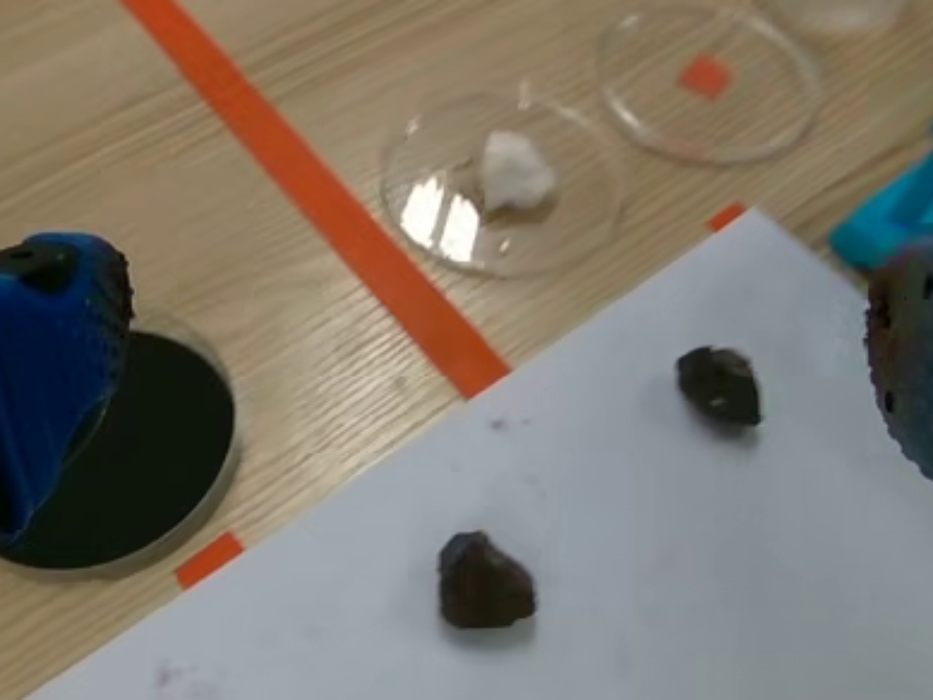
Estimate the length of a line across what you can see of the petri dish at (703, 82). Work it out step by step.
True span ≈ 9.1 cm
Edge pixels: (600, 85), (819, 85)
Span in pixels = 819 − 600 = 219 px
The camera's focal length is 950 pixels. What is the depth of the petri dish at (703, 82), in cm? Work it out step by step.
Distance from the camera = focal length × true span ÷ span in pixels = 950 × 9.1 ÷ 219 = 39.5 cm
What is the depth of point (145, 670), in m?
0.253
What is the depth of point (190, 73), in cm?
39.1
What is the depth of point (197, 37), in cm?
40.5
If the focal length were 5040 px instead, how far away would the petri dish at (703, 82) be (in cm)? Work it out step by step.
Distance from the camera = focal length × true span ÷ span in pixels = 5040 × 9.1 ÷ 219 = 209.4 cm
